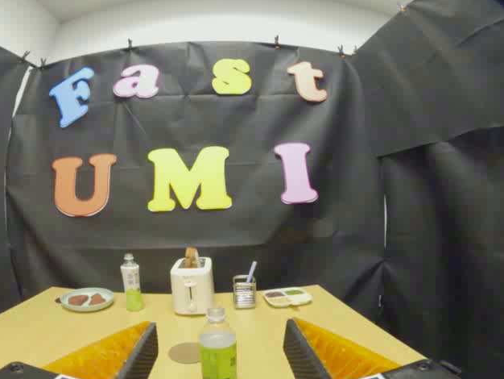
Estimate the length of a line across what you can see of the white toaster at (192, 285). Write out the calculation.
Physical size ~ 12.2 cm
Edges: (172, 287), (213, 284)
Size in the image = sqrt((213 - 172)**2 + (287 - 284)**2) = 41 px
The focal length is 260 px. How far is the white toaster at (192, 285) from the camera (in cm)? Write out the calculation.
Depth = focal length * physical size / size in the image = 260 * 12.2 / 41 = 77.4 cm
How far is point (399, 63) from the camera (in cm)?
75.1
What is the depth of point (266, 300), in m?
0.814
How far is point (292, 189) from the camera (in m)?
1.058
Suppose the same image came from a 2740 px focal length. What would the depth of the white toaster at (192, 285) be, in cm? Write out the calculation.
Depth = focal length * physical size / size in the image = 2740 * 12.2 / 41 = 815.3 cm
